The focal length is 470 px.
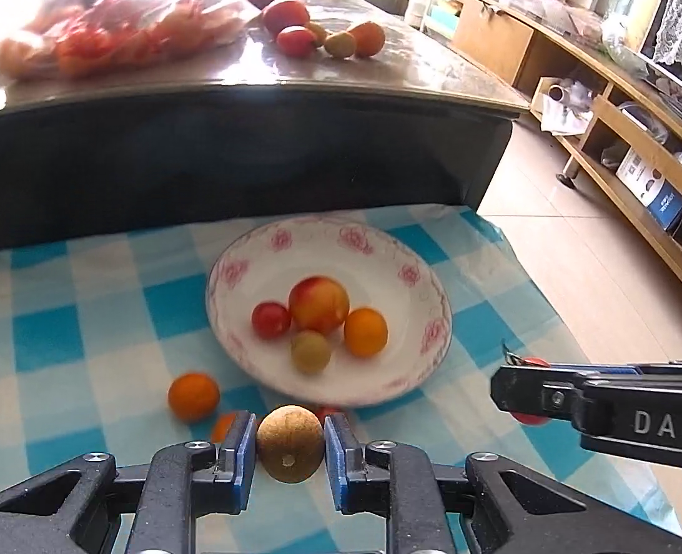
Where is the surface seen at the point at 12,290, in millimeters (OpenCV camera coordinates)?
(-269, 6, 316)

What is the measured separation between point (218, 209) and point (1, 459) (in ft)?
0.907

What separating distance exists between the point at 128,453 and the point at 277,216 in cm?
26.0

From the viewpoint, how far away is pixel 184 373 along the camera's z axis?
0.915 ft

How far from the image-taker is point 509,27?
1427 millimetres

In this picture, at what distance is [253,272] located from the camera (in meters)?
0.369

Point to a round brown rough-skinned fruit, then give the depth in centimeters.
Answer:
[289, 443], 13.3 centimeters

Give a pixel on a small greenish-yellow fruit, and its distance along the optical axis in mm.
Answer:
(310,351), 310 mm

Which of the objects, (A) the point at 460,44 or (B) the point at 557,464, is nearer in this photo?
(B) the point at 557,464

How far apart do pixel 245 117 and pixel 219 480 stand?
30.9 centimetres

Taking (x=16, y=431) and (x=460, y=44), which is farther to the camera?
(x=460, y=44)

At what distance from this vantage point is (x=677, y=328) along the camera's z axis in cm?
94.5

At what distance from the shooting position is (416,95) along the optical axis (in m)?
0.373

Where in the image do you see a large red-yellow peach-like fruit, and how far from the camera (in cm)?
(318, 304), 32.4 cm

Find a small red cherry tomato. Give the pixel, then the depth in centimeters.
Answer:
[271, 320], 32.3 centimeters

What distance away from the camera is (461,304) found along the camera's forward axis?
406 millimetres

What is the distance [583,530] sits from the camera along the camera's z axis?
0.061 m

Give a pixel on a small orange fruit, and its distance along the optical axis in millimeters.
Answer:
(365, 331), 326 millimeters

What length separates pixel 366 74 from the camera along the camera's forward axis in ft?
1.231

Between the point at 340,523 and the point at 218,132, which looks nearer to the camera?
the point at 340,523

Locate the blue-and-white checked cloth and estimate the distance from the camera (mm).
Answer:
[44, 331], 299 mm

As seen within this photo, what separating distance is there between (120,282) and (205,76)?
17.8 cm

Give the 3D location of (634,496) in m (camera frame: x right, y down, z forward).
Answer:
(0.241, 0.166, 0.289)
